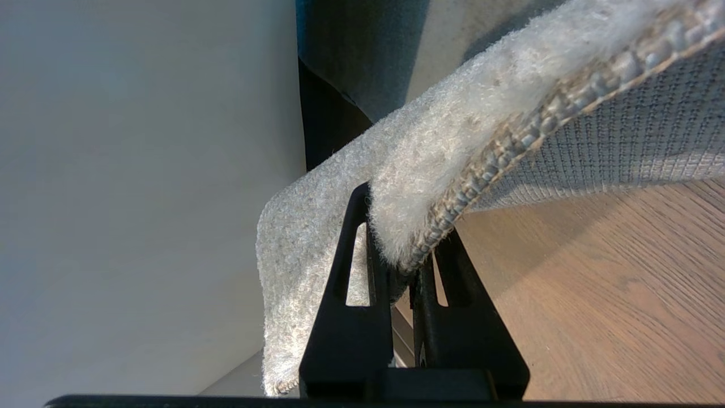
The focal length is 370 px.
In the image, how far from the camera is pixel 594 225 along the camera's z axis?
28.8 centimetres

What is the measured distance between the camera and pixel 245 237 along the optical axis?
14.99 inches

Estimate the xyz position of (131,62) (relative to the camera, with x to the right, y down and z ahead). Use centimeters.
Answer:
(-12.4, -7.7, 19.1)

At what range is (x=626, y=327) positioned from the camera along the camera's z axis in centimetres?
31.6

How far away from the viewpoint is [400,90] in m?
0.42

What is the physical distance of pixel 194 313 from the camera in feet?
1.38

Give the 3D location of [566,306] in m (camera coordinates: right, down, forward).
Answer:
(0.201, 0.100, 0.362)

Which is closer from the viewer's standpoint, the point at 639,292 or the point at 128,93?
the point at 128,93

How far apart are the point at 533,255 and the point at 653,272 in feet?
0.35

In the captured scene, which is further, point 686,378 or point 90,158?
point 686,378

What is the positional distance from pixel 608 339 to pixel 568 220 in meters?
0.13

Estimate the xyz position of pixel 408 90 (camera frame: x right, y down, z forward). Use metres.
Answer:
(0.049, -0.130, 0.410)

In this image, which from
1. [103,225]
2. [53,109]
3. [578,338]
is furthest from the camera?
[578,338]

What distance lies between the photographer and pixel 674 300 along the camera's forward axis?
26.6 centimetres

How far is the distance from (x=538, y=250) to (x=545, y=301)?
2.71 inches

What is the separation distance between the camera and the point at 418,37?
0.35 meters

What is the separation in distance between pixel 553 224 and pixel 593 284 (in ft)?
0.21

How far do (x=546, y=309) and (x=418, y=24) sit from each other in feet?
1.05

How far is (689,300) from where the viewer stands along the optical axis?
0.845ft

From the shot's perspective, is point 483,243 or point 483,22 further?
point 483,243

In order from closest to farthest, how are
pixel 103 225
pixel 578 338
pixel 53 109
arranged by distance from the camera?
1. pixel 53 109
2. pixel 103 225
3. pixel 578 338

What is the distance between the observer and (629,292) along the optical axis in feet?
0.96

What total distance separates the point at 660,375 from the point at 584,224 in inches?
6.10
